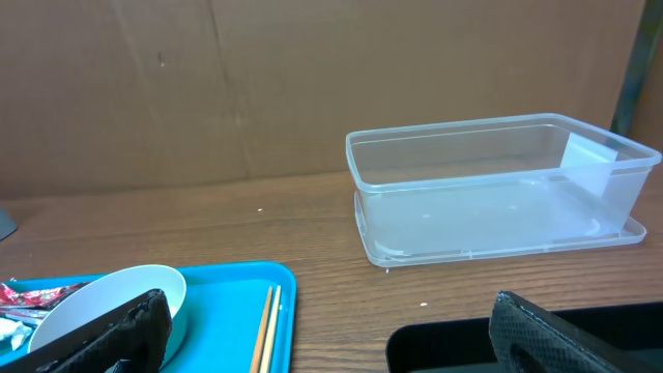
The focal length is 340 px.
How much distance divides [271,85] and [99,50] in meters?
0.284

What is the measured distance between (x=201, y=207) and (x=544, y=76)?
62.2 centimetres

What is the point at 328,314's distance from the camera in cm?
33.1

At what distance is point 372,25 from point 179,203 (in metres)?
0.440

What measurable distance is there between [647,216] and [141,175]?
0.803 m

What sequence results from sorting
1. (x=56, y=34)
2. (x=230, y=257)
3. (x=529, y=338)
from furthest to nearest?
(x=56, y=34) → (x=230, y=257) → (x=529, y=338)

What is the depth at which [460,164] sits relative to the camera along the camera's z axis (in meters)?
0.513

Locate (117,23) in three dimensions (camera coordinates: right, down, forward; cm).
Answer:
(-33.4, -25.6, 52.7)

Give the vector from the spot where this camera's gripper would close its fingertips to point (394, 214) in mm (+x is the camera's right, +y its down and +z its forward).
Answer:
(69, -3, 260)

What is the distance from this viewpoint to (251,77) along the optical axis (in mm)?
565

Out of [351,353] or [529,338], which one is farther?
[351,353]

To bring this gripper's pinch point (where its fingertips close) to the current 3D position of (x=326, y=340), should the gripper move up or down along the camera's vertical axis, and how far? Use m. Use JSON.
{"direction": "down", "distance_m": 0.106}

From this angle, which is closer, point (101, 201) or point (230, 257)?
point (230, 257)

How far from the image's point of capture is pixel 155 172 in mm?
645

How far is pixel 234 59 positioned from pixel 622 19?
0.619 m

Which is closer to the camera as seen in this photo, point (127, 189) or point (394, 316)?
point (394, 316)

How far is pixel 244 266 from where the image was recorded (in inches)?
15.10

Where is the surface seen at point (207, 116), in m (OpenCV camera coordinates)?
(-0.214, -0.122, 0.595)

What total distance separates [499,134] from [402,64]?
0.191m

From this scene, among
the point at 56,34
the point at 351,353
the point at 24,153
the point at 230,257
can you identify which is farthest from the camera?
the point at 24,153

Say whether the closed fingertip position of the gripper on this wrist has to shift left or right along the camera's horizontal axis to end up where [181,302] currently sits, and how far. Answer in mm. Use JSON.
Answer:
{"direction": "left", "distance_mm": 132}

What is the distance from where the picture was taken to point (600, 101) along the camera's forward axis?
58.4 cm

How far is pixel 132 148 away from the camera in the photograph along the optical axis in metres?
0.623

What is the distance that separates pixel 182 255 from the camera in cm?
44.6

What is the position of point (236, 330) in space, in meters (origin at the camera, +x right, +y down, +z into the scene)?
(-0.088, 0.139, 0.321)

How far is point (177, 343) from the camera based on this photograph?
305mm

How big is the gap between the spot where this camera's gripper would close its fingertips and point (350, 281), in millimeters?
286
